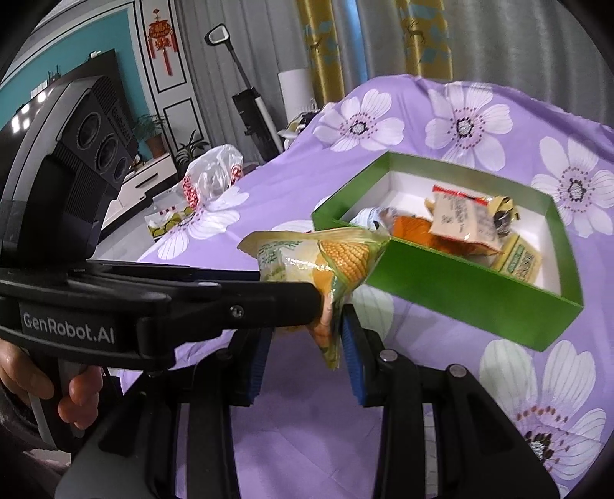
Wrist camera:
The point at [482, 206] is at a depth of 0.192 m.
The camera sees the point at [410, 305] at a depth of 0.204 m.
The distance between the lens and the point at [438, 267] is 0.160 m.
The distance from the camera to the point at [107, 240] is 1.455 m.
